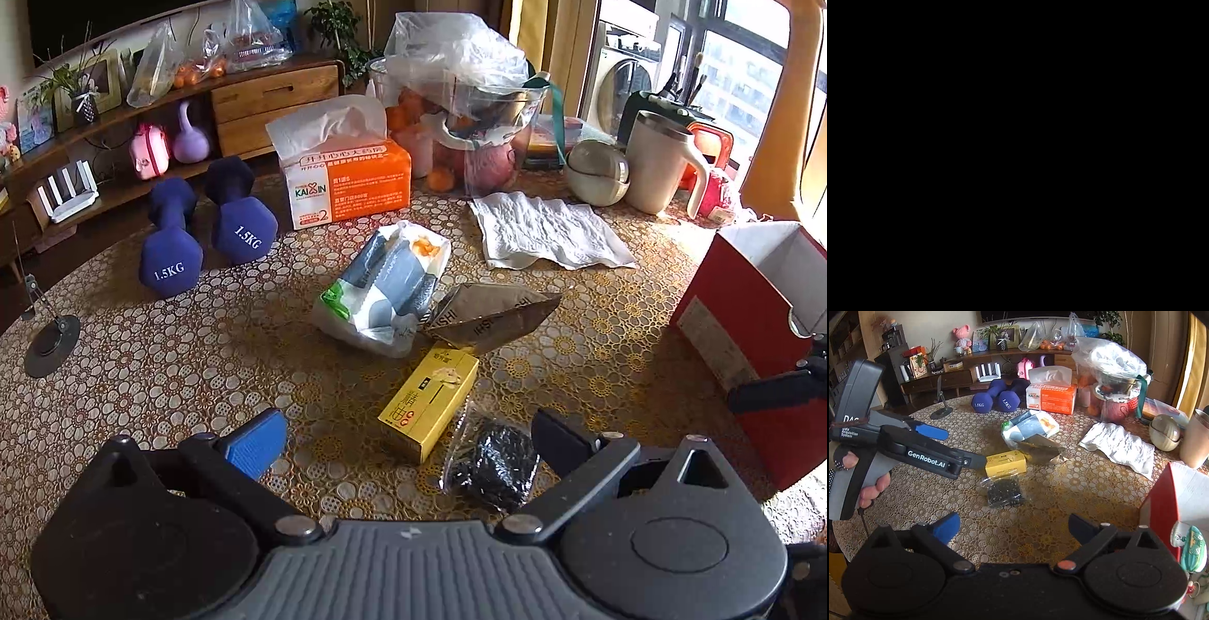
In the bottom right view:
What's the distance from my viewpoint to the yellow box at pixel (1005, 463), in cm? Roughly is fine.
About 30 centimetres from the camera.
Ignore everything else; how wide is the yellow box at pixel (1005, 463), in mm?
Close to 43 millimetres.
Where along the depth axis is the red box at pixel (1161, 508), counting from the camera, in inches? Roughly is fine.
Looks like 6 inches.
